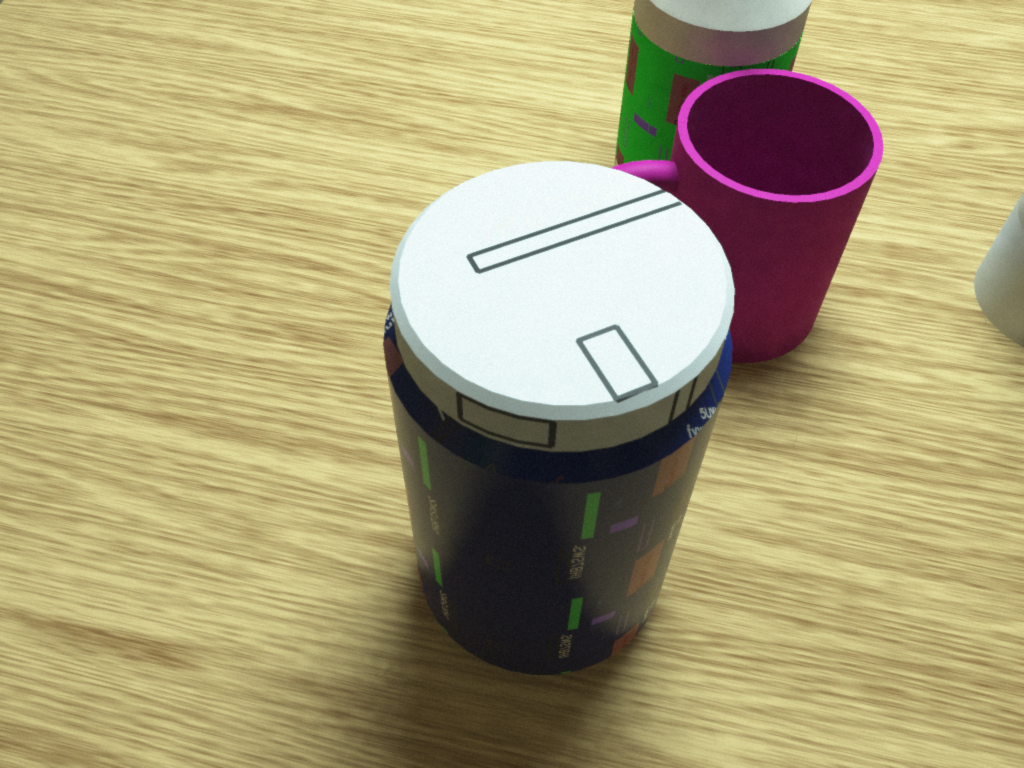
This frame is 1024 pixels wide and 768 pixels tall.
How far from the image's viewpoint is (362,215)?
1.311 feet

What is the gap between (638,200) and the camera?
0.210m

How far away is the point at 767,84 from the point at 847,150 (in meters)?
0.035

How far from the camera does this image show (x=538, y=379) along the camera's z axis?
0.181 metres

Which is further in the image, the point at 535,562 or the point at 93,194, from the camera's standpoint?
the point at 93,194

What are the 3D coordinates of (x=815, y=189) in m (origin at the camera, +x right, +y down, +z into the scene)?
(0.111, -0.071, 0.352)

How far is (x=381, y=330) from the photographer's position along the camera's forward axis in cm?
36.4

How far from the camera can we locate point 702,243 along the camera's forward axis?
20.2cm

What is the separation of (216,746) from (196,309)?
0.546 ft

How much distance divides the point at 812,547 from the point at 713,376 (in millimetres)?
134

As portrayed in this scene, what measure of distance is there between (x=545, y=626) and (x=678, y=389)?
0.312ft

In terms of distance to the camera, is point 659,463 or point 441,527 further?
point 441,527

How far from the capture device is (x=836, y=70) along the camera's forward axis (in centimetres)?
46.0

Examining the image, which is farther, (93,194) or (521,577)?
(93,194)

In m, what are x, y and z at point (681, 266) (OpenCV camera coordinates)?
(0.035, -0.024, 0.198)

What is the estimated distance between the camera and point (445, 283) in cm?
19.5

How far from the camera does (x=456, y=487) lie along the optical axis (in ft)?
0.674

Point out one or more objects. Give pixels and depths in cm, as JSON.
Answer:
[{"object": "mug", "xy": [774, 155], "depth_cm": 35.4}]
